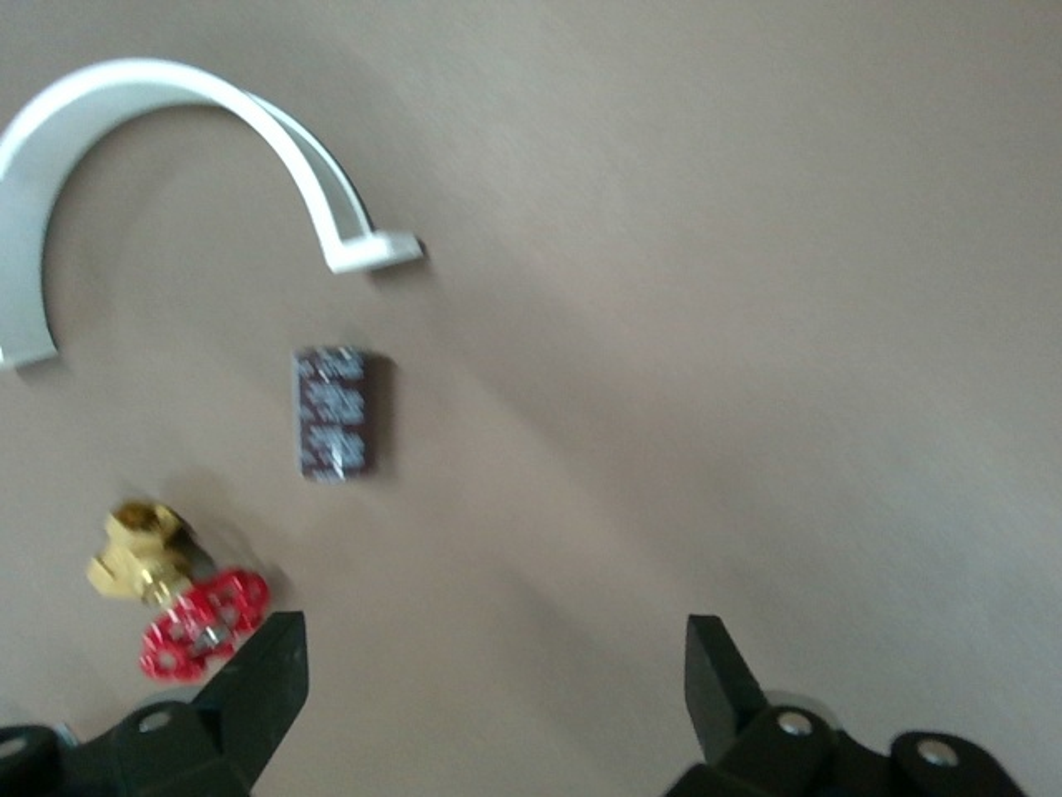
(1) Where would the dark brown electrolytic capacitor be in the camera's coordinate system (x right, y up, z backward)? Give x, y, z in inches.
Solution: (-2.8, 0.4, -9.0)
(2) From the gripper camera's point of view, where exactly is the brass valve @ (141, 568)? Please answer with x, y, z in inches using the axes x right, y up, z backward.
Solution: (-6.4, -2.6, -10.3)
(3) Using a camera-centered coordinate system with x right, y up, z backward, where is the white curved plastic clamp, in inches?
Solution: (-6.7, 4.4, -9.4)
